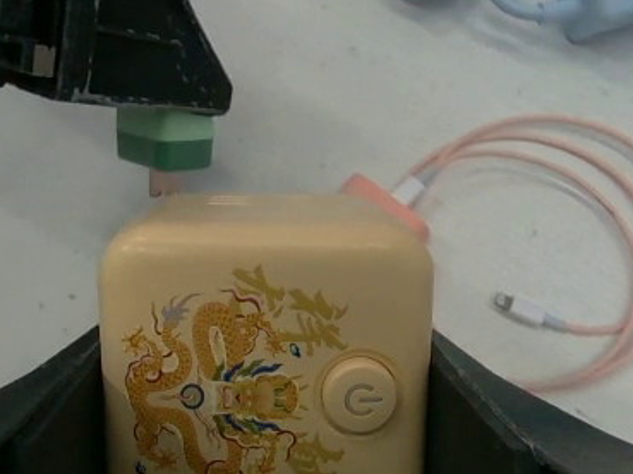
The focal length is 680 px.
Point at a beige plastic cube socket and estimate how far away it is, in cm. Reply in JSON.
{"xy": [265, 322], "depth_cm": 11.0}
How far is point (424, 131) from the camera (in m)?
0.327
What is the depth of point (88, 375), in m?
0.112
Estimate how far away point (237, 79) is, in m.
0.352
